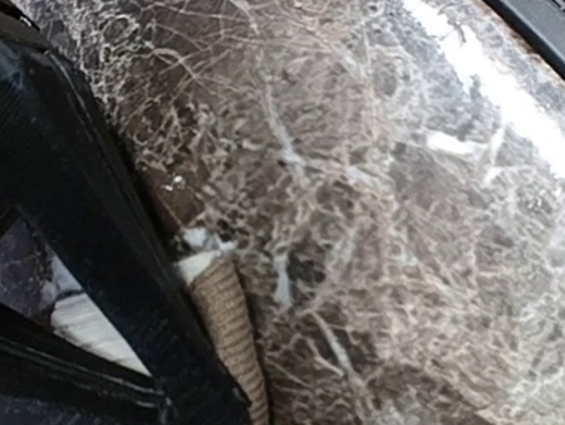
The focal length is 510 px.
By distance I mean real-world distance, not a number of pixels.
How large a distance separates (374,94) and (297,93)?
0.016 m

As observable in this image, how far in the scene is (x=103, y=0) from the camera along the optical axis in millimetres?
126

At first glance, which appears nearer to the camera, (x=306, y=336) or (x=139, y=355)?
(x=139, y=355)

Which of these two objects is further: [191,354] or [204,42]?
[204,42]

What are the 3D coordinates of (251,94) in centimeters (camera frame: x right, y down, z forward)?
(-0.7, -2.5, 10.9)

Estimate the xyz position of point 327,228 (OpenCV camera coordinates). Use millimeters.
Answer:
(9, 3, 101)

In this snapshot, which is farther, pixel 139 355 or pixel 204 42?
pixel 204 42

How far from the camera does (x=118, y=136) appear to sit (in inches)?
4.71

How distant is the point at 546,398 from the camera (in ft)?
0.276

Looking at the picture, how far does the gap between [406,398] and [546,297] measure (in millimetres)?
33

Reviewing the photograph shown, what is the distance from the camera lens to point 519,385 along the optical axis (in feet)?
0.283

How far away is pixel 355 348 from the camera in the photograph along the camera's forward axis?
3.84 inches

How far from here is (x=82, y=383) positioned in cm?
8.5

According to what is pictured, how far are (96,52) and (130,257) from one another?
0.253 ft

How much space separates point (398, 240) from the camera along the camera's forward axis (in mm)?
96

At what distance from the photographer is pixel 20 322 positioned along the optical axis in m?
0.092

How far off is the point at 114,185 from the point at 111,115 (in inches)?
2.21

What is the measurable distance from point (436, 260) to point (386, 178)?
1.8 centimetres

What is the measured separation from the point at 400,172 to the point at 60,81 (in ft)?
0.207

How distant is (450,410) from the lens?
0.090 meters

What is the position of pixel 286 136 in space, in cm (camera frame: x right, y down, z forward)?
(0.1, -1.6, 10.5)
